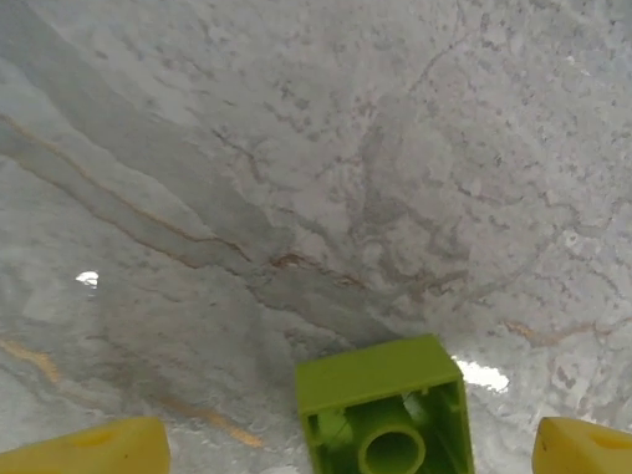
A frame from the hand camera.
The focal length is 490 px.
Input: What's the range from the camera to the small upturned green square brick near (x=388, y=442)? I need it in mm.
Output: About 101 millimetres
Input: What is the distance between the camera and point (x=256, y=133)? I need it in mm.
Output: About 99 millimetres
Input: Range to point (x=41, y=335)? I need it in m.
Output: About 0.104 metres
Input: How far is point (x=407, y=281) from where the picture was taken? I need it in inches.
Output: About 4.3 inches
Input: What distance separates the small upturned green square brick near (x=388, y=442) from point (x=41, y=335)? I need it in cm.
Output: About 7.6 centimetres
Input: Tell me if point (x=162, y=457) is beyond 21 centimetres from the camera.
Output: Nope
